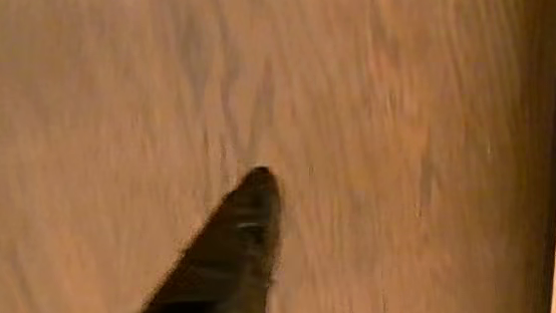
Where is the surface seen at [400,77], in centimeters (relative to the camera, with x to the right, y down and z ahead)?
(8.8, -5.6, 46.1)

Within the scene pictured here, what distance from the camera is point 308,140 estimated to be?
46.8 cm

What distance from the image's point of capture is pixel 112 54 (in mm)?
427

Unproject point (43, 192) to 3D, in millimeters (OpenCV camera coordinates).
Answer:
(-147, 25, 449)

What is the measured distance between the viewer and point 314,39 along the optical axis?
1.452 feet

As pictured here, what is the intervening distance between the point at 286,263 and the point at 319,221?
0.042 m

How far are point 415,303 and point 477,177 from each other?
0.123 metres

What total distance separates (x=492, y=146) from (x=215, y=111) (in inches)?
8.32

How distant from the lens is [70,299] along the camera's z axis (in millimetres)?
480

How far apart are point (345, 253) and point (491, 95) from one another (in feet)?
0.541

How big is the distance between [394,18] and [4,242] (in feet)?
0.972

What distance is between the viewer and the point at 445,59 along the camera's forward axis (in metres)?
0.460

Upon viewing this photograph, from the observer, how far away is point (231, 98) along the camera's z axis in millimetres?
448

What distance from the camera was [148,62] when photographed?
1.417 feet

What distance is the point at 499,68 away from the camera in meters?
0.469

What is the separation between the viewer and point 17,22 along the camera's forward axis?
413mm

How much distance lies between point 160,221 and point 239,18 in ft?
0.488

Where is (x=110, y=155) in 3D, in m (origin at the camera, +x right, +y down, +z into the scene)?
(-0.105, 0.001, 0.448)
